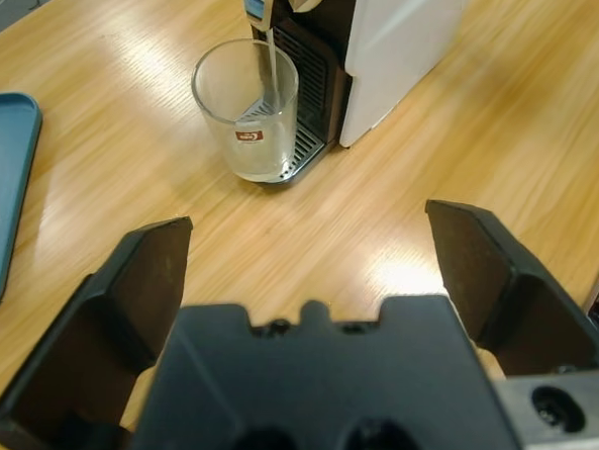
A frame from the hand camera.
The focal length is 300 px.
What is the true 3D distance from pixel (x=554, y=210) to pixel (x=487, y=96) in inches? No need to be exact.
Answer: 6
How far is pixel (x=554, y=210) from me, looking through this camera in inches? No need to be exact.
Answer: 12
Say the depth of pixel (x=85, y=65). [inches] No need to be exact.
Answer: 14
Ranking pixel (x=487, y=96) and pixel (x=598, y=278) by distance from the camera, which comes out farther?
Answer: pixel (x=487, y=96)
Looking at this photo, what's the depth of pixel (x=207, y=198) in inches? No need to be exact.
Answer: 12
